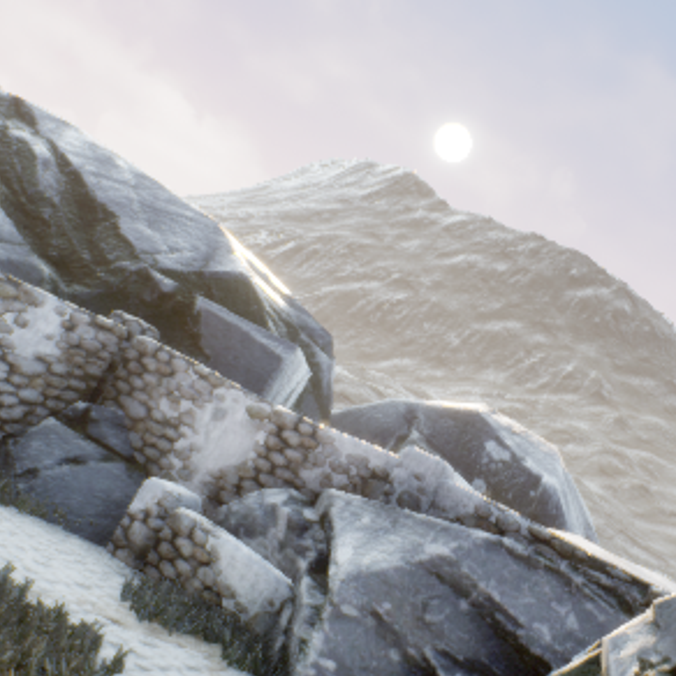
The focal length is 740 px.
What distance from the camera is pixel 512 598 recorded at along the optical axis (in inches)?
348

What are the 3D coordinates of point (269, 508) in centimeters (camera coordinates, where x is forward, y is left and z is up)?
(1135, 88, -249)

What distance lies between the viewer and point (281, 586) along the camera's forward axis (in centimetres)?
1031

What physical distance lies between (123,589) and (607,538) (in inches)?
1404

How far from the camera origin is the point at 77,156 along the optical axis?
1979 cm

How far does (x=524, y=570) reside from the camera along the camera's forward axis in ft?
29.6

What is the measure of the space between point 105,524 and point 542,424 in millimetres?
56490

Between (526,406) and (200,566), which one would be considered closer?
(200,566)

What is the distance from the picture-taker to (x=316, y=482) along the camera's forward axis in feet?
38.3

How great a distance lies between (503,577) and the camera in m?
8.97

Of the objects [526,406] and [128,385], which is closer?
[128,385]

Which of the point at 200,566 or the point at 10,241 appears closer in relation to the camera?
the point at 200,566

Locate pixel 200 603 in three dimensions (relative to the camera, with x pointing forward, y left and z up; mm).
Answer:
(10356, 1671, -3462)

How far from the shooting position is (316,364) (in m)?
21.3

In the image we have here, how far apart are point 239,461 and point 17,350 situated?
3834mm

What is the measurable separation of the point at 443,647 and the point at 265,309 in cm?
1230

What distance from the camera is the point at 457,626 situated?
882 centimetres

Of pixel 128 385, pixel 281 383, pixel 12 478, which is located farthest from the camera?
pixel 281 383

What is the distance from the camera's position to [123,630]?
8.92 meters

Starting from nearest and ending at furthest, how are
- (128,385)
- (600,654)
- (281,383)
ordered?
1. (600,654)
2. (128,385)
3. (281,383)

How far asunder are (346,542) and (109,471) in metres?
4.93

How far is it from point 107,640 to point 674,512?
53014mm

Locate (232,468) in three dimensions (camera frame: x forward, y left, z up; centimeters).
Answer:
(1239, 153, -207)
